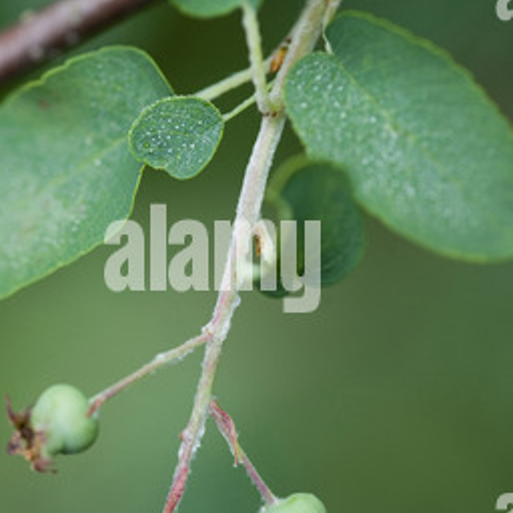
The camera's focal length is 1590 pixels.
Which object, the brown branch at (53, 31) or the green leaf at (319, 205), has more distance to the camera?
the brown branch
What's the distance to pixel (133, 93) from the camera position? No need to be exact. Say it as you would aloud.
fifteen centimetres
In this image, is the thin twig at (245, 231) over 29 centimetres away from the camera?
nope
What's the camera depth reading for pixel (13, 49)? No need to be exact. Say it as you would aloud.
seventeen centimetres
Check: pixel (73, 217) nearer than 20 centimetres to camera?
yep
